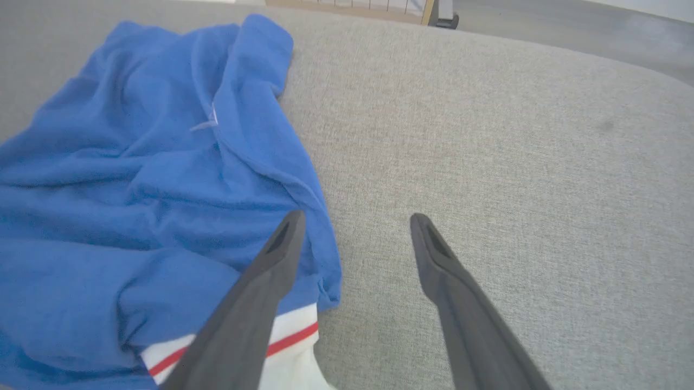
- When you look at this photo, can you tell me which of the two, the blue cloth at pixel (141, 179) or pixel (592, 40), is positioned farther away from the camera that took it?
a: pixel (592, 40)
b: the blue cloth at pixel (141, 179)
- a
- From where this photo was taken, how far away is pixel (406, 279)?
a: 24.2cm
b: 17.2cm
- b
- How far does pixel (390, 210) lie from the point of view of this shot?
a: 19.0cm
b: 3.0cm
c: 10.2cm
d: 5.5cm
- a
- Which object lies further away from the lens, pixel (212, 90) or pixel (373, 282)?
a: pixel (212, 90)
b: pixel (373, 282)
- a
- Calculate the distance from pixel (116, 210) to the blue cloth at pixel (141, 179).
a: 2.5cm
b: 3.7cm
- a
